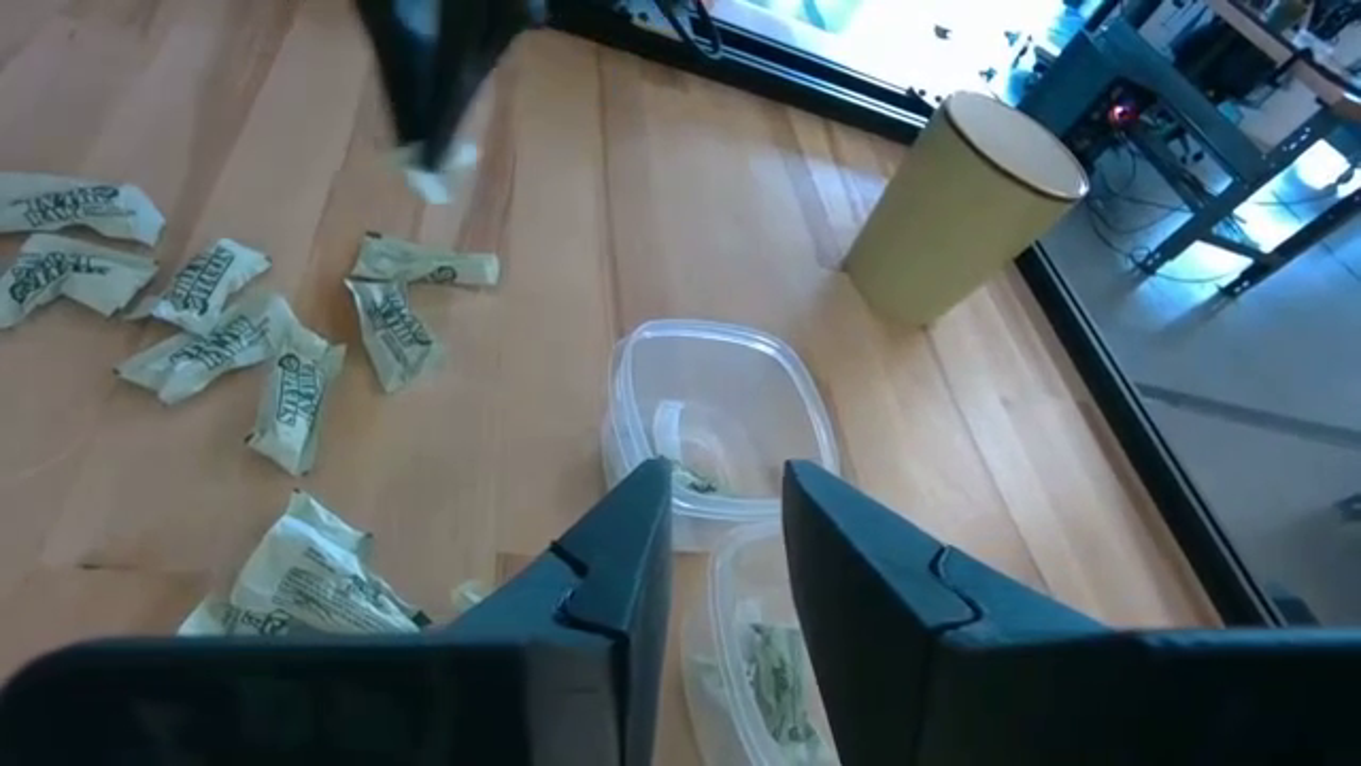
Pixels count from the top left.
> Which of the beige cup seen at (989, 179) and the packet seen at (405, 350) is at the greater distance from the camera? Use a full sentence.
In terms of distance to the camera, between the beige cup seen at (989, 179) and the packet seen at (405, 350) the larger belongs to the beige cup.
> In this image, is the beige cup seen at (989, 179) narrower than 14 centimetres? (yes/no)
yes
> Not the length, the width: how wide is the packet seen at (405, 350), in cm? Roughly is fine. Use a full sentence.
A grasp on the packet seen at (405, 350) requires a jaw opening of about 2 centimetres.
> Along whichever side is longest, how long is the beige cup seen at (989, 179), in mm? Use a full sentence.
A ruler laid along the beige cup seen at (989, 179) would read about 140 millimetres.
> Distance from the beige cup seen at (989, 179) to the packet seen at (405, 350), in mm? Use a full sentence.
Measured in 3D, the distance from the packet seen at (405, 350) to the beige cup seen at (989, 179) is 301 millimetres.
